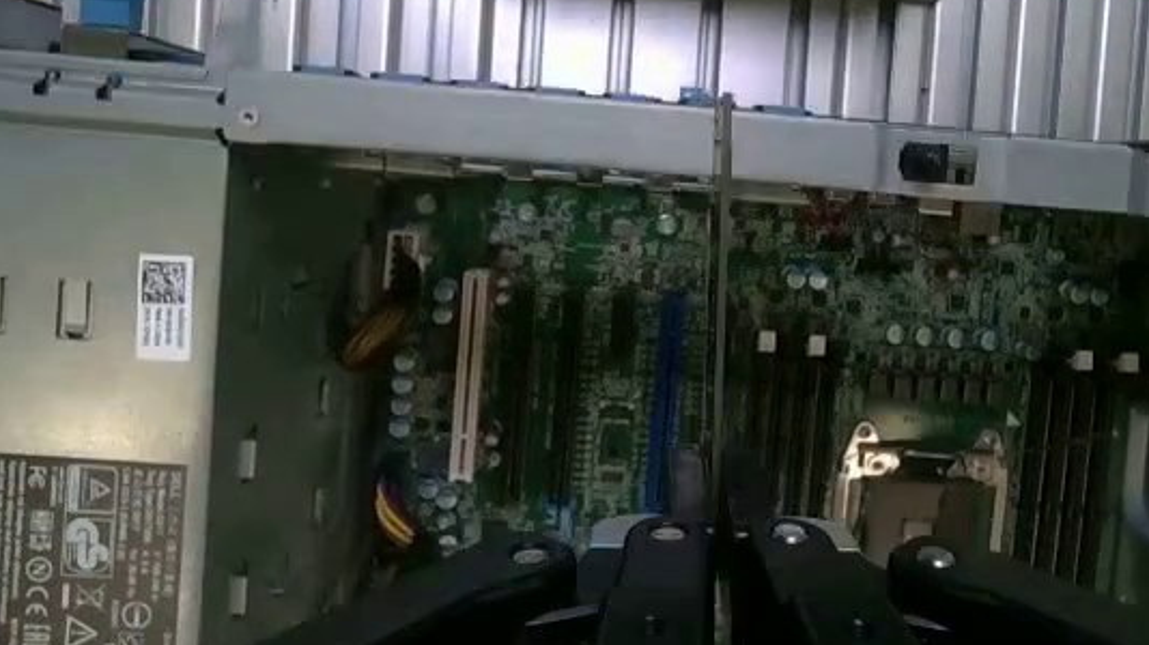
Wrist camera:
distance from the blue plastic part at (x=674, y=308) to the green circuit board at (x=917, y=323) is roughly 105 mm
